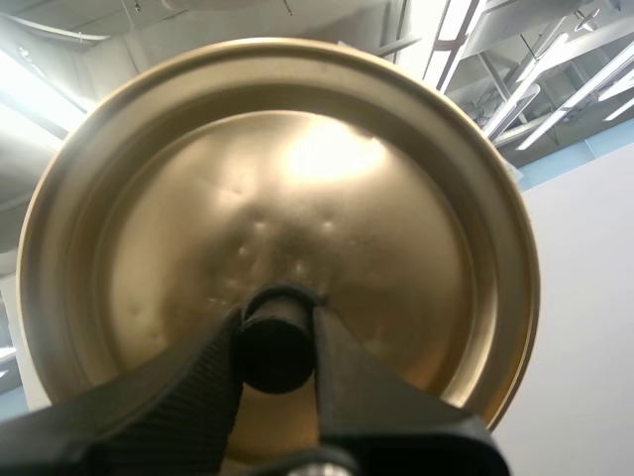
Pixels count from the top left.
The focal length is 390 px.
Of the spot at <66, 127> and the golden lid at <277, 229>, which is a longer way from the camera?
My answer is the spot at <66, 127>.
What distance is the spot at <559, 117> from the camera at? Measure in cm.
Roughly 477.9 centimeters.
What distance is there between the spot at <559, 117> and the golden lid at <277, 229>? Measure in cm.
569.9 centimeters
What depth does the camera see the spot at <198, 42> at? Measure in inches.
74.4 inches or so.
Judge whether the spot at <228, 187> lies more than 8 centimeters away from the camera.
yep
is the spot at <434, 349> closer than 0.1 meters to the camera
nope
